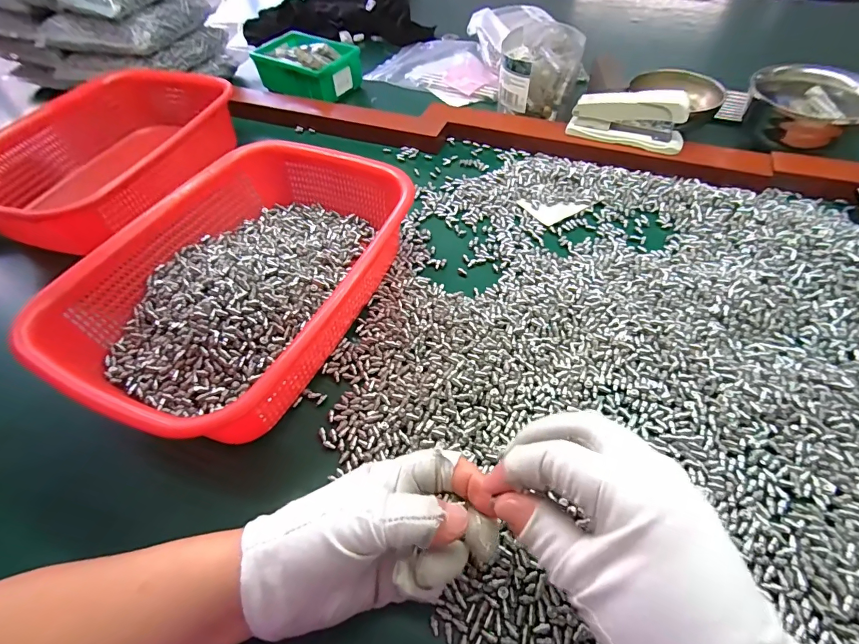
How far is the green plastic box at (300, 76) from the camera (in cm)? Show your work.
Endpoints: (249, 55), (362, 75)
Actual span ≈ 17.6 cm
Span in the image = √((362 - 249)² + (75 - 55)²) = 115 px
Focal length ≈ 410 px
Distance = focal length · actual span / span in the image = 410 · 17.6 / 115 = 62.7 cm
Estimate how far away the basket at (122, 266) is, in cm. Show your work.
Endpoints: (317, 146), (112, 420)
Actual span ≈ 29.8 cm
Span in the image = √((317 - 112)² + (420 - 146)²) = 342 px
Distance = focal length · actual span / span in the image = 410 · 29.8 / 342 = 35.7 cm
